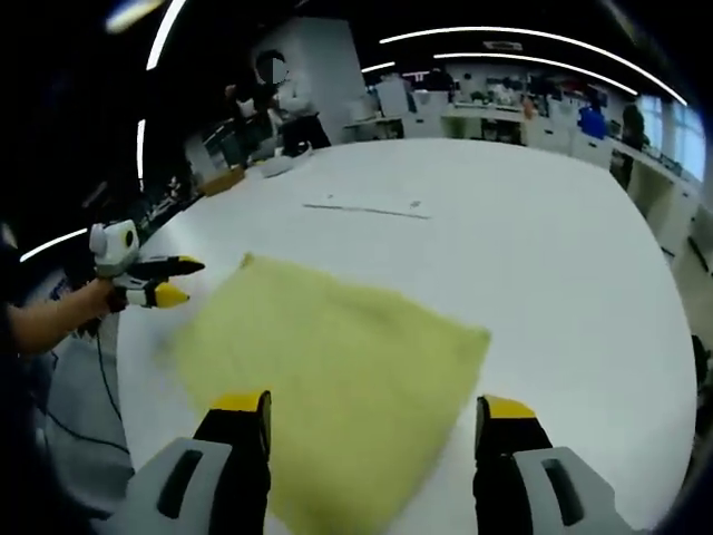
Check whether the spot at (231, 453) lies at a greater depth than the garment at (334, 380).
no

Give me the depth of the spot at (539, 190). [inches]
approx. 14.0 inches

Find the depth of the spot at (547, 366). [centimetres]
approx. 14.8 centimetres

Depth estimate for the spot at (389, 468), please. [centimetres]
approx. 12.7 centimetres

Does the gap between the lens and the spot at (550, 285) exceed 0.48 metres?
no

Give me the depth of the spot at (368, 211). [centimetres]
approx. 40.2 centimetres

